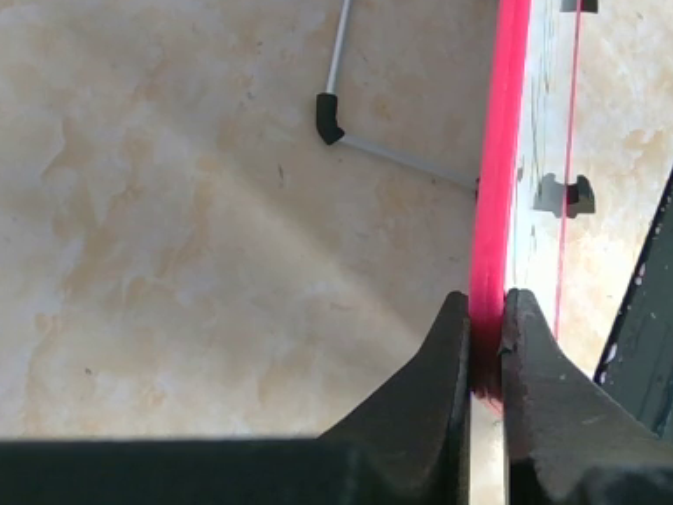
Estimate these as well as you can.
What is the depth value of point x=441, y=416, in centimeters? Depth: 8.5 centimeters.
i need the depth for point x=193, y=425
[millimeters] Around 340 millimeters.
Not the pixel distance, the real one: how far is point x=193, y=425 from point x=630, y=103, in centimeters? Approximately 37.0 centimeters.
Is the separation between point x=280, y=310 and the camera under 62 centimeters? yes
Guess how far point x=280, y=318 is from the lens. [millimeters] Close to 365 millimeters.
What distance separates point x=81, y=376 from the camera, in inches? Looks like 12.7 inches.
